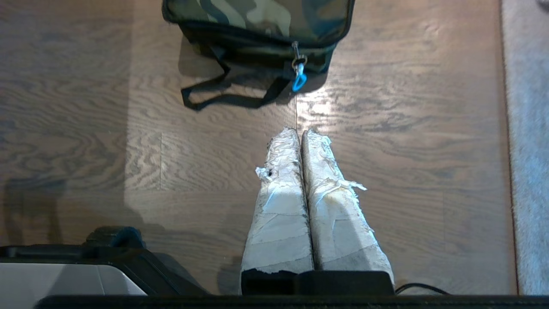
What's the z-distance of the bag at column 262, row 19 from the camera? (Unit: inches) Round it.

About 17 in.

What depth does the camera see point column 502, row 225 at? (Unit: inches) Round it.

About 23 in.

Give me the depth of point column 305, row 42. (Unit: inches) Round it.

About 18 in.

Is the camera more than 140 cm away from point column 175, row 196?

No.

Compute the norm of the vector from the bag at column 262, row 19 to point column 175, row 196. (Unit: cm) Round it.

About 40 cm.

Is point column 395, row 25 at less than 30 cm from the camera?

No.

